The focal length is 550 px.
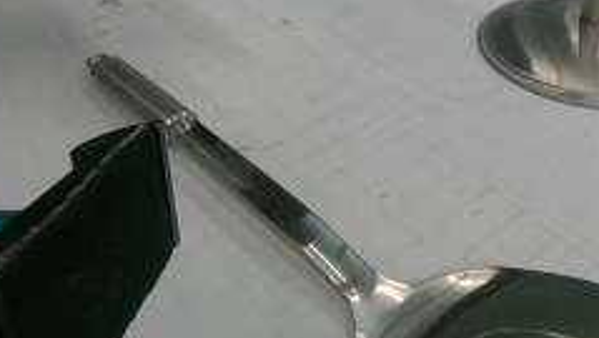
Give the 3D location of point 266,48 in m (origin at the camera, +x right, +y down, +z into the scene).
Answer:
(-0.022, -0.083, 0.375)

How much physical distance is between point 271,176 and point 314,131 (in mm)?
40

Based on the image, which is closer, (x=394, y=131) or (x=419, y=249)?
(x=419, y=249)

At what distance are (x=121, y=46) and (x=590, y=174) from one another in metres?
0.319

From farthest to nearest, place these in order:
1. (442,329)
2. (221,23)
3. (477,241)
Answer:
(221,23) > (477,241) > (442,329)

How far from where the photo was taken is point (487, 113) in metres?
0.295

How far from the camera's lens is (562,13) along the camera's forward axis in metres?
0.351

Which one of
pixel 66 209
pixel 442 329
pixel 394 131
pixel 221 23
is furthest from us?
pixel 221 23

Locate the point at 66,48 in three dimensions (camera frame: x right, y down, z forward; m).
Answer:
(-0.163, -0.086, 0.403)

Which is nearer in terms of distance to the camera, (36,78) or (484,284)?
(484,284)

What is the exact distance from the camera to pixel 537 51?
1.063 feet

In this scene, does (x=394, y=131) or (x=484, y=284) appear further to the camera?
(x=394, y=131)

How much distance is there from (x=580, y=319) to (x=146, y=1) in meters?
0.394

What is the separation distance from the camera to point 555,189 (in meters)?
0.248

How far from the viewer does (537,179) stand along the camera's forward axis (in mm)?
254

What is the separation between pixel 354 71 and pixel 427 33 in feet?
0.225

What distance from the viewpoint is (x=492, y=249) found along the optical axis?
22.8cm

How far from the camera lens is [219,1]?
0.439m

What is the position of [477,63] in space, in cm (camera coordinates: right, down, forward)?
(11.4, -6.7, 33.3)

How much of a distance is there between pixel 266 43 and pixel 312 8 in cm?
5.9

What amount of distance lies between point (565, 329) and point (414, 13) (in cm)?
26.5

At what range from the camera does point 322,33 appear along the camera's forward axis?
0.383m

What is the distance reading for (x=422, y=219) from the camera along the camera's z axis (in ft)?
0.805
